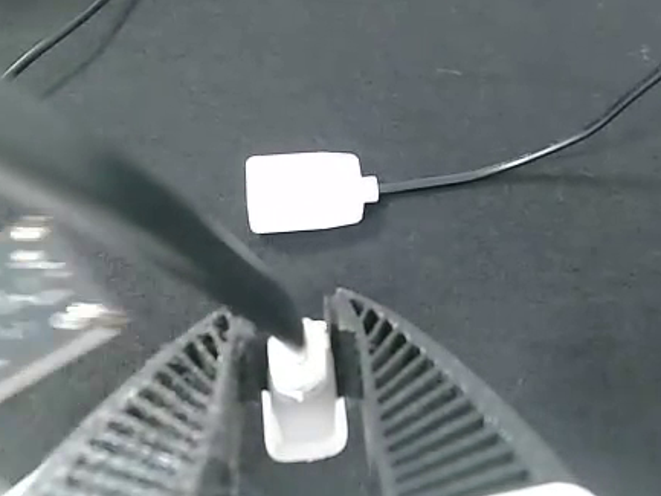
Relative to the camera, the flat white block seen at <304, 193> sits at a depth of two hundred eighty-five millimetres.
The distance from the camera to the spot at <128, 345> exceeds that to the small white plug seen at <304, 414> by one hundred fifty-six millimetres.
Measured in 3D, the distance from the flat white block seen at <304, 193> to the small white plug seen at <304, 414> is one hundred seventy millimetres.
Of the spot at <115, 489> and the spot at <403, 14>, the shallower in depth is the spot at <115, 489>.
The spot at <660, 440> and the spot at <98, 495> sit about two hundred ten millimetres from each other.
Measured from the camera, the spot at <220, 74> is three hundred thirty-eight millimetres away.
The spot at <660, 440> appears at a camera distance of two hundred thirty-eight millimetres.
Looking through the camera, the spot at <98, 495> is about eighty-three millimetres away.
